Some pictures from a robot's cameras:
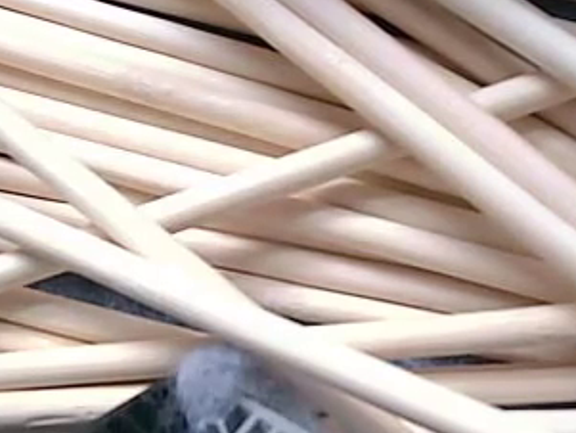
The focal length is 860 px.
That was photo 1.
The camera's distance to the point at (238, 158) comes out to thirteen centimetres.
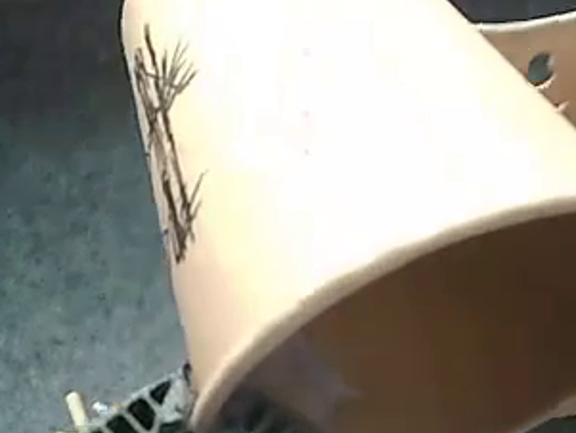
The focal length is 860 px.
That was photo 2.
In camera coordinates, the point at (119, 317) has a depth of thirty-nine centimetres.
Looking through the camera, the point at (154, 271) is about forty centimetres away.
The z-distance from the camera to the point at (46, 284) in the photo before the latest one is thirteen centimetres.
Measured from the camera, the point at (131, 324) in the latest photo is thirty-nine centimetres away.
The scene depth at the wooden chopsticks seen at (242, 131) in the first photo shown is thirteen centimetres.
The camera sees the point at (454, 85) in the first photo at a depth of thirteen centimetres.
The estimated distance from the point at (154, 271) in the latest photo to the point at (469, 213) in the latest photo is thirty-one centimetres.
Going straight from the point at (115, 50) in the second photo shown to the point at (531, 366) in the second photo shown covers thirty-five centimetres.
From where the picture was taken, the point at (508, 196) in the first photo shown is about twelve centimetres away.
